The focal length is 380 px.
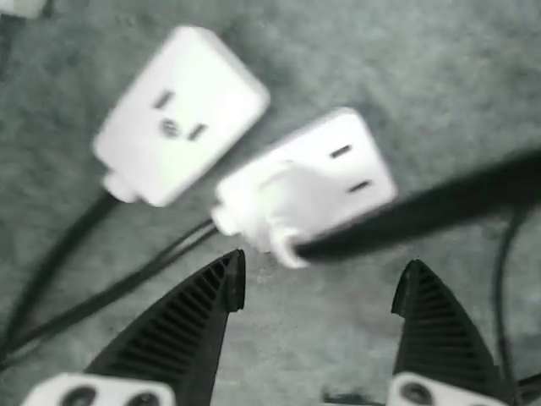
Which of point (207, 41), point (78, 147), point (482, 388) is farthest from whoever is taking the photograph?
point (78, 147)

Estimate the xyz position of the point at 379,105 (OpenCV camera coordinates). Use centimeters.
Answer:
(3.3, -3.2, 12.4)

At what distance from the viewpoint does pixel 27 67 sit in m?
0.12

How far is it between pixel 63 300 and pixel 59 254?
0.02 m

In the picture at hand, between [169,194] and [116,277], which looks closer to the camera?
[169,194]

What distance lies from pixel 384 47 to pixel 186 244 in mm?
92

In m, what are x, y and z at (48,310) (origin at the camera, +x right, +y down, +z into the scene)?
(-0.085, 0.040, 0.142)

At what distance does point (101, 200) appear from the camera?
130 millimetres

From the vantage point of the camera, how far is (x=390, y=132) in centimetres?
12.6

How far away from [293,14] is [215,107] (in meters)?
0.04

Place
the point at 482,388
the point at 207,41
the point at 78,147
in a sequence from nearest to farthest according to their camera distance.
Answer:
the point at 482,388, the point at 207,41, the point at 78,147

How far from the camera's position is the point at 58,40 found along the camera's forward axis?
0.12m

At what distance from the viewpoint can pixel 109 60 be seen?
12.0cm

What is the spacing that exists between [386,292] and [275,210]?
57 mm

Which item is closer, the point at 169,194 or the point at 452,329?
the point at 452,329

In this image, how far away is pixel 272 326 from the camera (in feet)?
0.47

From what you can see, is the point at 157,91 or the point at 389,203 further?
the point at 389,203

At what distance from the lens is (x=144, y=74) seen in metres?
0.10

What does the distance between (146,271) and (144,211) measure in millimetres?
22

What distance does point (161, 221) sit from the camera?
133 mm

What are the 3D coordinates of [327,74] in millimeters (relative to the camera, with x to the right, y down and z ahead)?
(16, -41, 121)

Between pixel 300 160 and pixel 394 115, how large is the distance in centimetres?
3.6

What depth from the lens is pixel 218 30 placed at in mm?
118
